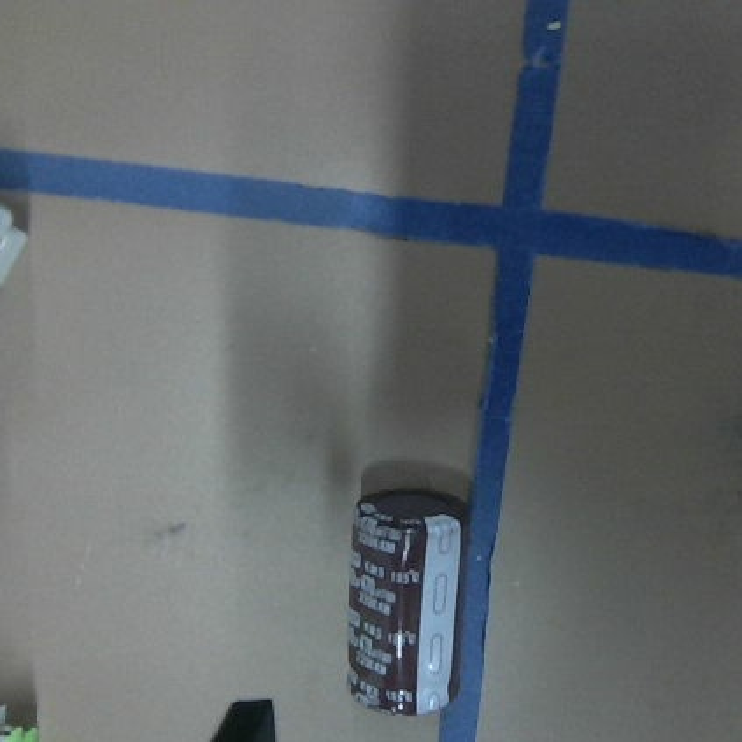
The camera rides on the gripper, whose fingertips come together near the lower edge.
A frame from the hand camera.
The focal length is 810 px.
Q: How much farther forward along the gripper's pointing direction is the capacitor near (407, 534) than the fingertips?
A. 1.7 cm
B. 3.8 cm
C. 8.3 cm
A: B
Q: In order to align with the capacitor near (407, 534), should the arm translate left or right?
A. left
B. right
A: A
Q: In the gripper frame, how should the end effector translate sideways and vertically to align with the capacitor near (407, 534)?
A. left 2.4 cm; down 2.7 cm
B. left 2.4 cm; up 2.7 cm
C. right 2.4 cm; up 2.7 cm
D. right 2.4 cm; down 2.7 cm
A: B
